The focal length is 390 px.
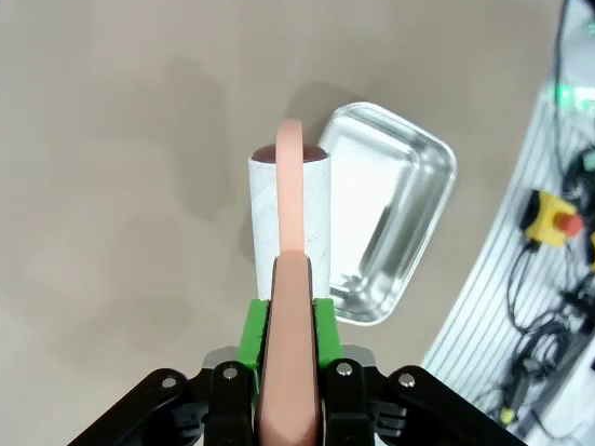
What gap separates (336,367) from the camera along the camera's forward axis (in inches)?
4.17

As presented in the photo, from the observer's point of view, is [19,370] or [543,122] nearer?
[19,370]

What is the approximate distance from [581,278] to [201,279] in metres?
0.784

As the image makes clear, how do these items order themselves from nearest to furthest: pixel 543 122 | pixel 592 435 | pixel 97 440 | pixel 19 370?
pixel 97 440, pixel 19 370, pixel 543 122, pixel 592 435

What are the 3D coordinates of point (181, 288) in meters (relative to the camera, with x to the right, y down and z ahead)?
(-0.115, 0.066, 0.375)

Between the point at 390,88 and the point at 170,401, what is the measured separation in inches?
13.64

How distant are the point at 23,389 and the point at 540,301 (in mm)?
887

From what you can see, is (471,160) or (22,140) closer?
(22,140)

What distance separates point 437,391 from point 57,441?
52.4cm

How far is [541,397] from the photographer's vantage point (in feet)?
2.455

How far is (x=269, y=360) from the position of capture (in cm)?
11.2

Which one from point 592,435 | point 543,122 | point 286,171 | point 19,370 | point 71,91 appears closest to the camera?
point 286,171

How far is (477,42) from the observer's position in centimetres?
36.5

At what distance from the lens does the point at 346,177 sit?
37.8cm

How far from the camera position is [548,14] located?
0.371m

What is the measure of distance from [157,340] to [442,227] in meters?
0.332

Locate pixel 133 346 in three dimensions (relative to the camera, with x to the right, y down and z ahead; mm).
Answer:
(-175, 132, 380)

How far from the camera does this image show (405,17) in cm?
34.5

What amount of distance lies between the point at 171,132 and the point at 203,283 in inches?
5.89

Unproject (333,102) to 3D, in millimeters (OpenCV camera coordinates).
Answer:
(34, -113, 355)

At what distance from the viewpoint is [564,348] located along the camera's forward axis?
2.349 ft

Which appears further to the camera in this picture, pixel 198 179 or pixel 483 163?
pixel 483 163

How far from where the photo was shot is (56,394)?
1.238ft
